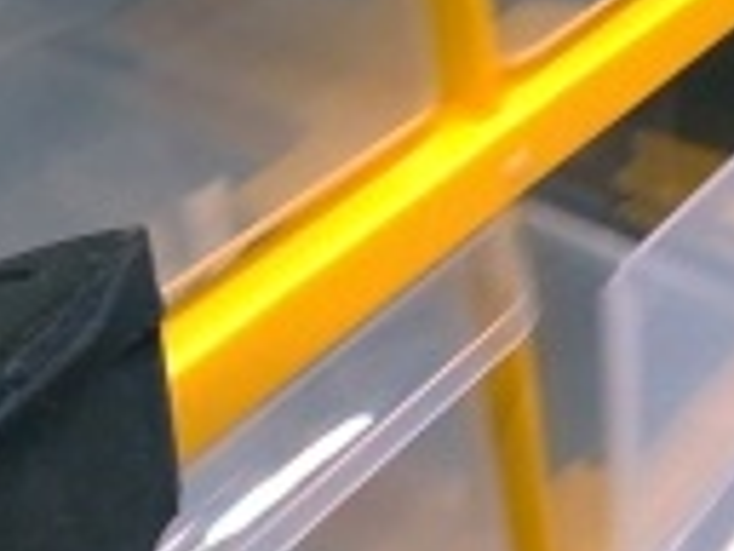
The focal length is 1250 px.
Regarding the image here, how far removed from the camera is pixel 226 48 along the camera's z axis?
0.131 metres

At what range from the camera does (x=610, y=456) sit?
185 mm

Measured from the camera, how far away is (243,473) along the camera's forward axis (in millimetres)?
151

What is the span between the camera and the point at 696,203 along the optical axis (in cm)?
17.0

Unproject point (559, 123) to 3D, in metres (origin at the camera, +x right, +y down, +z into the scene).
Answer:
(0.025, -0.020, 0.162)

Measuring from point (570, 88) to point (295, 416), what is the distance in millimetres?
55

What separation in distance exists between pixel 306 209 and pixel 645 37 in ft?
0.190

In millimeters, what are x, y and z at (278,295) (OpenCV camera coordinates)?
(-9, 2, 138)

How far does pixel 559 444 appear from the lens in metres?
0.192

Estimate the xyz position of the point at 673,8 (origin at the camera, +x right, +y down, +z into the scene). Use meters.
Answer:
(0.043, -0.038, 0.173)

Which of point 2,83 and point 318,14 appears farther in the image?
point 318,14

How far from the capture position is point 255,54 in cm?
13.4

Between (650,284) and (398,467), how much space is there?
0.144 ft

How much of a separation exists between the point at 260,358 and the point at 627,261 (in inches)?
1.98

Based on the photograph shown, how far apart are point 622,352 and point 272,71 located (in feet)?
0.206

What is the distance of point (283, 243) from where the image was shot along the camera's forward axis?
0.465ft

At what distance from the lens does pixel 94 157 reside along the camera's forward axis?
125 millimetres

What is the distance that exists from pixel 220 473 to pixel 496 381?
0.165 feet

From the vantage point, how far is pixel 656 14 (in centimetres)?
17.2
